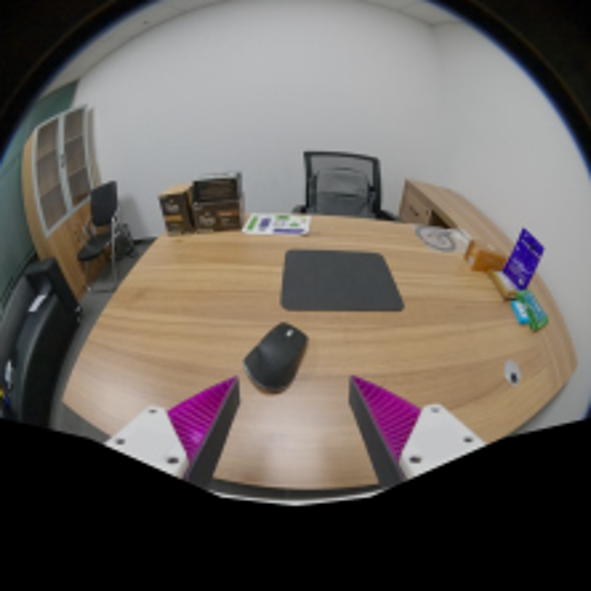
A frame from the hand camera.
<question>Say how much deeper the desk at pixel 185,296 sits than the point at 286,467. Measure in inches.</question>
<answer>8.8 in</answer>
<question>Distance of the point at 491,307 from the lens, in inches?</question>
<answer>17.6 in</answer>
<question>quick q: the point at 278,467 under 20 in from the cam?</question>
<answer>yep</answer>
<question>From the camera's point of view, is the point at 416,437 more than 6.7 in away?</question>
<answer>nope</answer>
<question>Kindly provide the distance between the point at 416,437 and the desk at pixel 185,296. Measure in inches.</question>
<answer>19.3 in</answer>
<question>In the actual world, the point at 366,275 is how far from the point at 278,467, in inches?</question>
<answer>16.9 in</answer>
